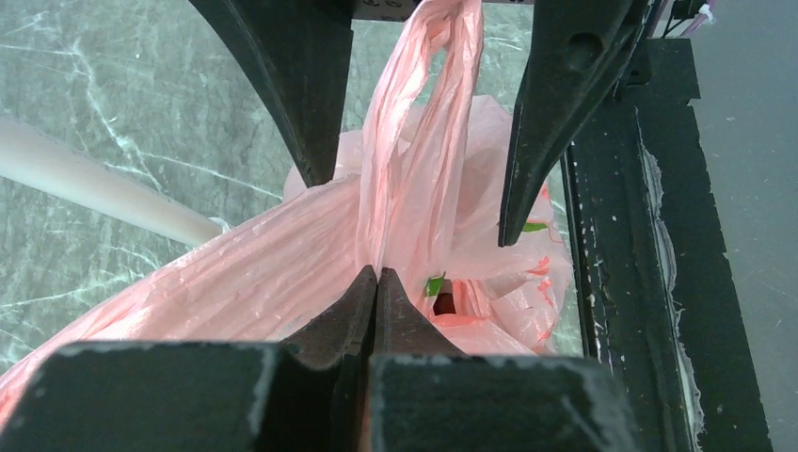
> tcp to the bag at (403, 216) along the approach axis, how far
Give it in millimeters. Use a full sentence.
The forward distance from the fingertips along the tool axis to the bag at (403, 216) is 10 mm.
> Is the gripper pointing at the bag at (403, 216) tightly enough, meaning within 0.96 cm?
nope
